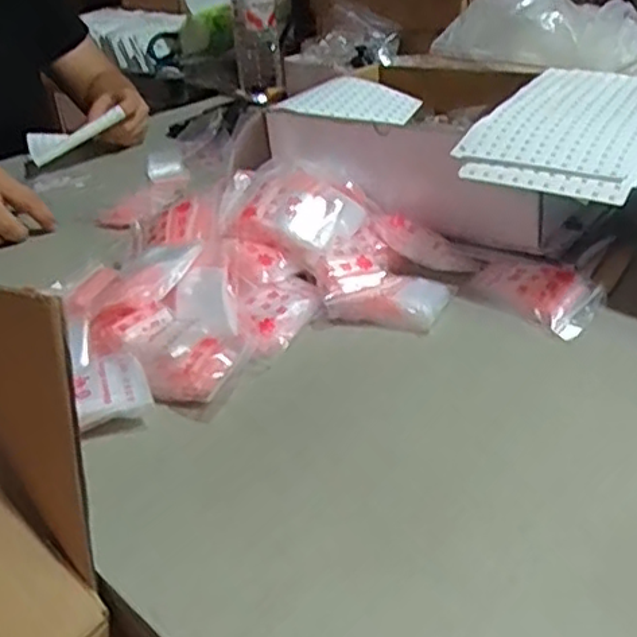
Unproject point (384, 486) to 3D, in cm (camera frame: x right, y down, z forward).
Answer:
(3.7, 9.5, 43.2)

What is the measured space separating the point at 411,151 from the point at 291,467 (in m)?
0.327

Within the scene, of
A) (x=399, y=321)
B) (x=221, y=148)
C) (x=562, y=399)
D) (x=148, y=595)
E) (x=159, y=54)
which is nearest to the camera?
(x=148, y=595)

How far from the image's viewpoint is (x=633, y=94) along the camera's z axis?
2.116 feet

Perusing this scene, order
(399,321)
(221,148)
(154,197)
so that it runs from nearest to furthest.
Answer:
(399,321), (154,197), (221,148)

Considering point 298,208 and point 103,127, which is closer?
point 298,208

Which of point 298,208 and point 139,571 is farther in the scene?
point 298,208

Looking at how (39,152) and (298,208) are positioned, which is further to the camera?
(39,152)

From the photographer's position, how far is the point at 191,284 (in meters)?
0.599

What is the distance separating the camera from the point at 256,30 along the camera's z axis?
107.4 centimetres

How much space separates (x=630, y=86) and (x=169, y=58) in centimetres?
93.5

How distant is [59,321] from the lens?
37.1cm

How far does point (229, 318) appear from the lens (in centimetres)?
55.7

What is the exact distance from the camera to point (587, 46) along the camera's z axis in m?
0.718

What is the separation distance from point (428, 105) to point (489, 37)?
10.5 cm

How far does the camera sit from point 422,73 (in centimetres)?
84.4

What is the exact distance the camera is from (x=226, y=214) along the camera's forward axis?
63.2cm

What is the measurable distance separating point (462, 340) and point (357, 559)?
210mm

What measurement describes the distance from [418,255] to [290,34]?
26.95 inches

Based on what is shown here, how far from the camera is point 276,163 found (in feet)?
2.277

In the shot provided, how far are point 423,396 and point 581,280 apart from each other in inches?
7.05

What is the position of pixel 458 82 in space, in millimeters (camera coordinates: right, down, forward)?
(156, -263, 821)

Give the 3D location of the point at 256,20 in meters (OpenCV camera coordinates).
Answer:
(-0.090, -0.432, 1.068)
